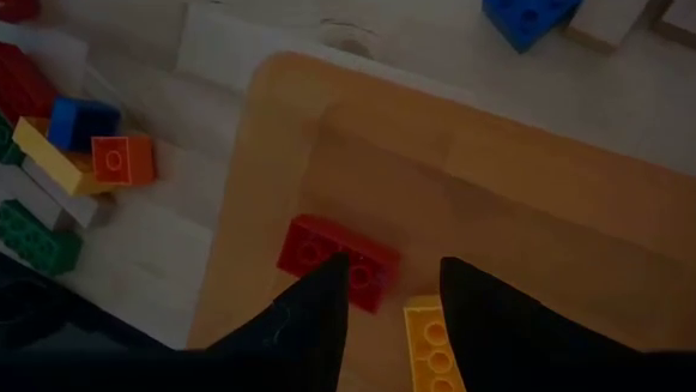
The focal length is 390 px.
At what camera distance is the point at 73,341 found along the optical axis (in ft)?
1.03

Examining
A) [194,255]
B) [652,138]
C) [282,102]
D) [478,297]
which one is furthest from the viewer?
[194,255]

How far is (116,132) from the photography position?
11.38 inches

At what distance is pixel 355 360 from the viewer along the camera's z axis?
25.0 centimetres

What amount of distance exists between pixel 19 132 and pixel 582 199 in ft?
1.18

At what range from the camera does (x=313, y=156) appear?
24.3cm

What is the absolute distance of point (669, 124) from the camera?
0.18 metres

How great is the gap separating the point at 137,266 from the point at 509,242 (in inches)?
10.47

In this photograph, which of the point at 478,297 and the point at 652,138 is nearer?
the point at 478,297

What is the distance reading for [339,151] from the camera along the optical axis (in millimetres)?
237

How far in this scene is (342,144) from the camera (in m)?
0.24

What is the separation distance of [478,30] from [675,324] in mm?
182

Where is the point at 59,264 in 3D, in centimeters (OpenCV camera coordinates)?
(-22.2, 5.3, 30.6)

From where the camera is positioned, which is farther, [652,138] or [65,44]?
[65,44]

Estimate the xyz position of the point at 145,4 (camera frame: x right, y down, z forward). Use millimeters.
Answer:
(-136, -129, 268)

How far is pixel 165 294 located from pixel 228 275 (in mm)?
59

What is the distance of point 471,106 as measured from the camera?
0.21 metres

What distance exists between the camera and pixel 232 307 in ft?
0.91

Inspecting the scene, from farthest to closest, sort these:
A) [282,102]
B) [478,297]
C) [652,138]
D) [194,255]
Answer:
[194,255] > [282,102] > [652,138] > [478,297]

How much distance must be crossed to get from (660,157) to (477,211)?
0.09 m

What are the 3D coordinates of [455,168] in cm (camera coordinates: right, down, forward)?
(6.0, -1.5, 21.6)

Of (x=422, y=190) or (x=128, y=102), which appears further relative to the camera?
(x=128, y=102)

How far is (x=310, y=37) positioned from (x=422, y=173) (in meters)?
0.10
